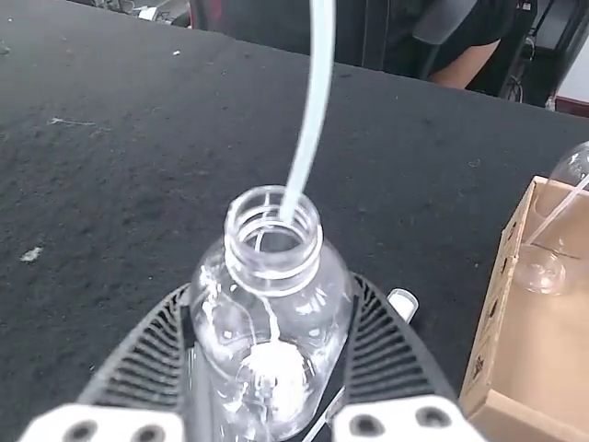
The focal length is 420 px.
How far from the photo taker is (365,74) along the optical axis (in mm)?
370

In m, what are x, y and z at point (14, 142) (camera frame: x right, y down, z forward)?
(-0.221, -0.059, 0.337)

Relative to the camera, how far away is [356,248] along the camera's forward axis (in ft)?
0.87

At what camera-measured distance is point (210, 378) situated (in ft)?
0.39

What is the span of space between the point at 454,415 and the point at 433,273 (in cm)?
18.2

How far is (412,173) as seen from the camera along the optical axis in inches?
11.84

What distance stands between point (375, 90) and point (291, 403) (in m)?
0.29

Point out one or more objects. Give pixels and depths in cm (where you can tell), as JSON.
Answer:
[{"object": "clear bottle", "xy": [270, 318]}, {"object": "box", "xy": [515, 367], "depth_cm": 21.4}]

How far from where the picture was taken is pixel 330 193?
292 mm

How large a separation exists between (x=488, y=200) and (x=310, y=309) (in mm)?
218

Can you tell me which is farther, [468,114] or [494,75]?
[494,75]

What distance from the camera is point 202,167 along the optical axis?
0.31 meters

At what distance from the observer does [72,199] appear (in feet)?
0.97

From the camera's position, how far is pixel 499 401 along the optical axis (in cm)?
15.8

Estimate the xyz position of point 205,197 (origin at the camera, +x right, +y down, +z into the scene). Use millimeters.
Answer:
(-59, -12, 293)

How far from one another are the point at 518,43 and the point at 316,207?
93.1 centimetres

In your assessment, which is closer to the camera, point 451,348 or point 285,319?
point 285,319

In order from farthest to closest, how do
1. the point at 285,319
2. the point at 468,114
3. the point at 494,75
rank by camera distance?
the point at 494,75, the point at 468,114, the point at 285,319
